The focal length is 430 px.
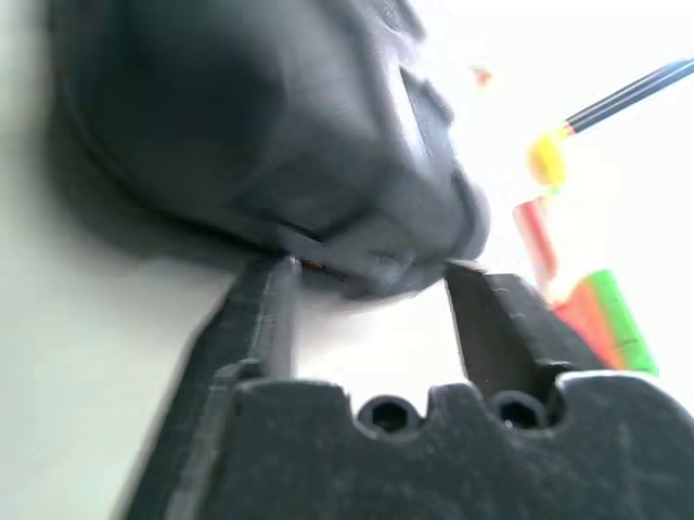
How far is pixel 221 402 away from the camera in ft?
0.21

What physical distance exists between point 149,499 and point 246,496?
0.049ft

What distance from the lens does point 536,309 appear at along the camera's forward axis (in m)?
0.07

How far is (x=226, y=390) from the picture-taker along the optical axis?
0.07 metres

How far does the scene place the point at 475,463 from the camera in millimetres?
50

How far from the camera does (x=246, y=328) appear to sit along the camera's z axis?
68 mm

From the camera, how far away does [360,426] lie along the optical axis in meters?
0.06

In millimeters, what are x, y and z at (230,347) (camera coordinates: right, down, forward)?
(-17, 14, 66)

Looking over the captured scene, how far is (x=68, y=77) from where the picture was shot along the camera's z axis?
4.31 inches

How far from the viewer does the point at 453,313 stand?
9.9cm

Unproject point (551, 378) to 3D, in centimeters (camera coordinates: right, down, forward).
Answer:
(3.2, 1.8, 6.4)

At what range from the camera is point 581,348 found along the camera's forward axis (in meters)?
0.07

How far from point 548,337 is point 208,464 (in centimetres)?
5.3

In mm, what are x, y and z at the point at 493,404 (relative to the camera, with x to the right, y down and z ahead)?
(22, 21, 60)

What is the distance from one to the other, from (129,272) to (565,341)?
10.4 centimetres

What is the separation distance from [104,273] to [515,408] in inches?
3.97
